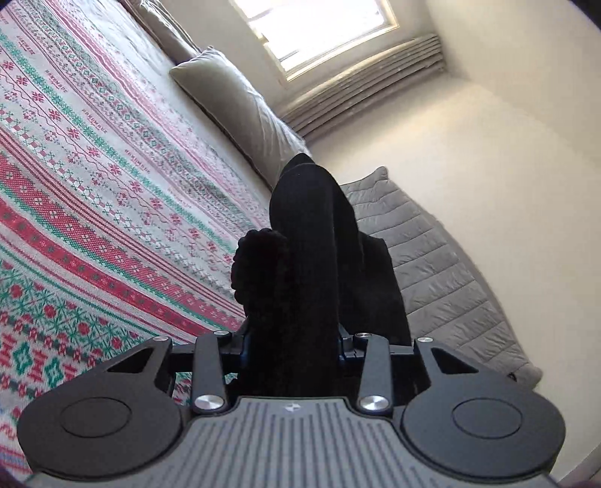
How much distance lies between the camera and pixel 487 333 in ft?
3.374

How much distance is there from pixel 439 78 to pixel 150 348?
3.288m

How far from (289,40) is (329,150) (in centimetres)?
115.3

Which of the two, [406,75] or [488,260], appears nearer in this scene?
[488,260]

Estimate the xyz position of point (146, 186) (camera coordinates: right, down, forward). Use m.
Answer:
(-0.138, -0.067, 0.239)

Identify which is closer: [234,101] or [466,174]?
[234,101]

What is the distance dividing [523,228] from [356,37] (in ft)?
7.416

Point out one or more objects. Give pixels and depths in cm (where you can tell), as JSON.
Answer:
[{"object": "grey pillow", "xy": [232, 101], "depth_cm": 71.7}, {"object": "black pants", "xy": [311, 233]}, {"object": "grey quilted blanket", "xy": [443, 270], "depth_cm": 129.3}]

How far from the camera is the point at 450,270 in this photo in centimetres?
127.8

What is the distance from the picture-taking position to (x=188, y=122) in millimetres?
485

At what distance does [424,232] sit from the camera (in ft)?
4.828

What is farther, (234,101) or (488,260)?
(488,260)

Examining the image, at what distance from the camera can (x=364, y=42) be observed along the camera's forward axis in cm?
202.5

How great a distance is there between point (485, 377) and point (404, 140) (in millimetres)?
2356

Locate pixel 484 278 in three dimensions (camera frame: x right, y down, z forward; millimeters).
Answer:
(988, 111, 1179)

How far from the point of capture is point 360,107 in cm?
240.2

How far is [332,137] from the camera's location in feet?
8.336

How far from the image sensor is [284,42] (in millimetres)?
2006
